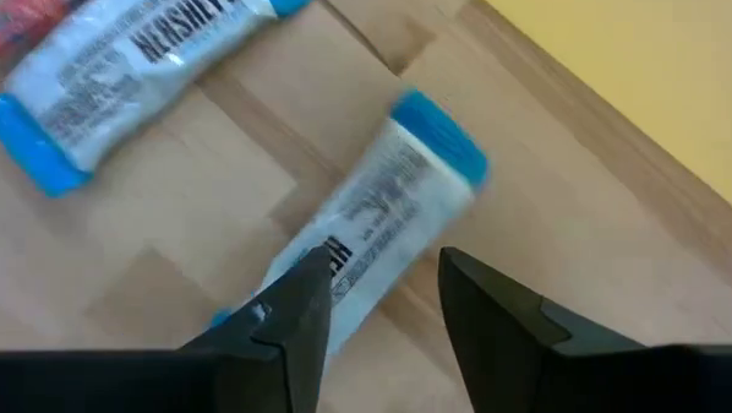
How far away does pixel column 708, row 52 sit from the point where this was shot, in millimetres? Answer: Around 124 millimetres.
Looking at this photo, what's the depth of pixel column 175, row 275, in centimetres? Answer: Around 11.8 centimetres.
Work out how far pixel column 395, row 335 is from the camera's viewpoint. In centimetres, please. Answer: Around 12.2 centimetres.
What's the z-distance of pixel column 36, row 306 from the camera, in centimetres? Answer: Around 11.6 centimetres.
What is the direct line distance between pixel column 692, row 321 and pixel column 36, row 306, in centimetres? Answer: Around 20.1 centimetres.
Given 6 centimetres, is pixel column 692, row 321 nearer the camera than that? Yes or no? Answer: No.
